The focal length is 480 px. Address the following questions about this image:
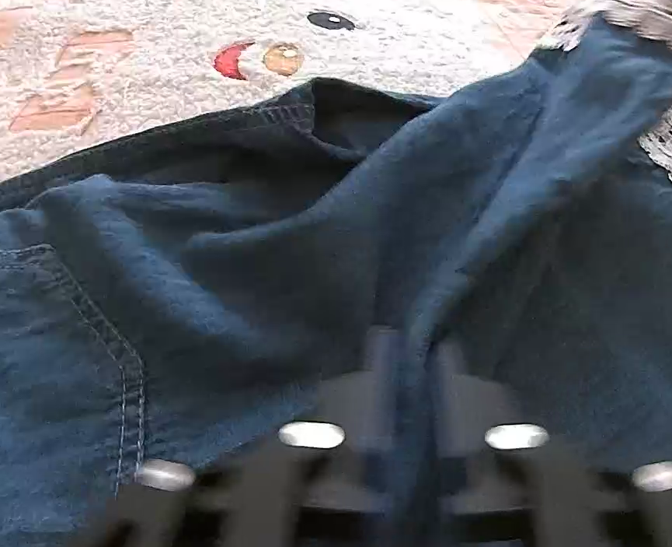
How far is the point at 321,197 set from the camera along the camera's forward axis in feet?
0.514

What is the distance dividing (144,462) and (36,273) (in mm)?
69

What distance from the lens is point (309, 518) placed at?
70 millimetres

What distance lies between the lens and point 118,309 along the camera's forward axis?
0.419 feet

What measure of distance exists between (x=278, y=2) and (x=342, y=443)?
29.9 cm

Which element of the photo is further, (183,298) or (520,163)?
(520,163)

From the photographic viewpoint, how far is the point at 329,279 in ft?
0.451

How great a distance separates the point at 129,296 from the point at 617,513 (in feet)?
0.417

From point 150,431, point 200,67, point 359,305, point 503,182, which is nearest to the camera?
point 150,431

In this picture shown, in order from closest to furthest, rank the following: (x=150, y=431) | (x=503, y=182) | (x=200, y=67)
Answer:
(x=150, y=431)
(x=503, y=182)
(x=200, y=67)

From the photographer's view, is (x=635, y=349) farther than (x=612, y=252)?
No

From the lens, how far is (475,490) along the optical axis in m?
0.069

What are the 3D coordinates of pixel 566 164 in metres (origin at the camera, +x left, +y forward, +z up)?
(-0.080, 0.149, 0.037)

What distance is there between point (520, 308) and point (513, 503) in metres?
0.085

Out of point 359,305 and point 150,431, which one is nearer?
point 150,431

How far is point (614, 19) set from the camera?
0.186 m

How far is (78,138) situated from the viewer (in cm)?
19.1

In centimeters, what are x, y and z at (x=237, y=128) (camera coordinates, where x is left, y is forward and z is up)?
(3.6, 16.0, 5.0)

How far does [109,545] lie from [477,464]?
0.201 ft

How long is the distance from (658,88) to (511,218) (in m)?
0.096

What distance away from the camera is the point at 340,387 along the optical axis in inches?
3.84

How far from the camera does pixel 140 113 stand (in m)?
0.206

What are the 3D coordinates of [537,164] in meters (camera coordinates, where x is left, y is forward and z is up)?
(-0.071, 0.156, 0.038)
